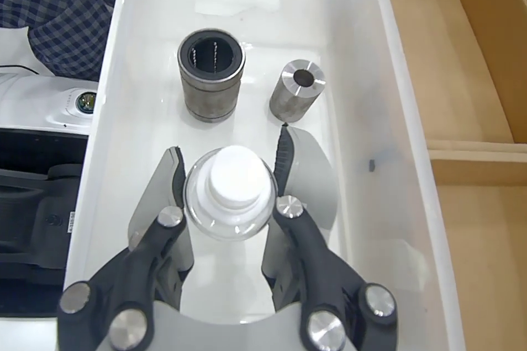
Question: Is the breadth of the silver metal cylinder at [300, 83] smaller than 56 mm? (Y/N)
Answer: Y

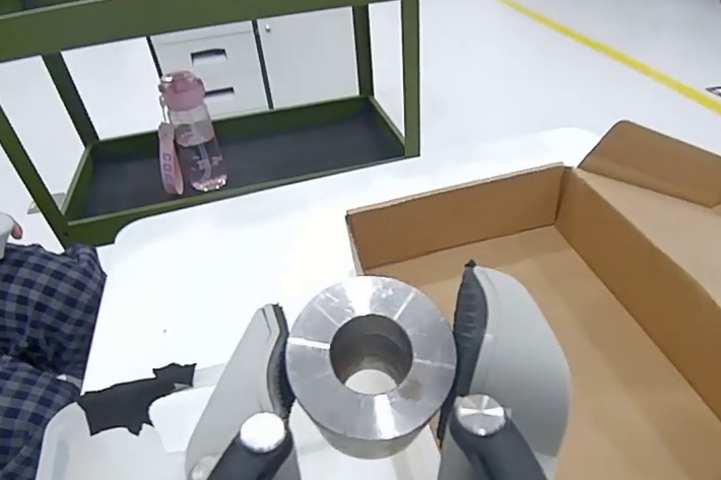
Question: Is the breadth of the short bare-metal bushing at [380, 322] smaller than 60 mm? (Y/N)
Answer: Y

